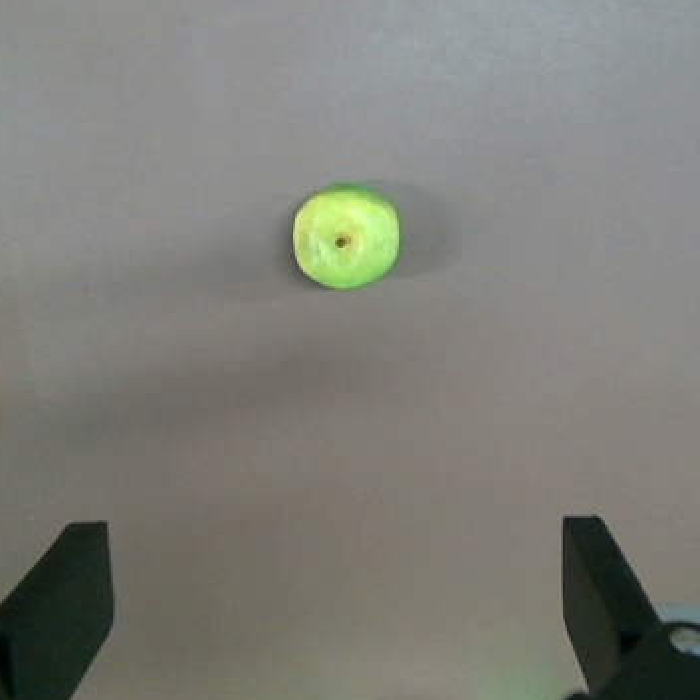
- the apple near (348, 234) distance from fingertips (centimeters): 39
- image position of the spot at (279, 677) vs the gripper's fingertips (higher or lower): lower
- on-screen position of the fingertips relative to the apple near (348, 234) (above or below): below
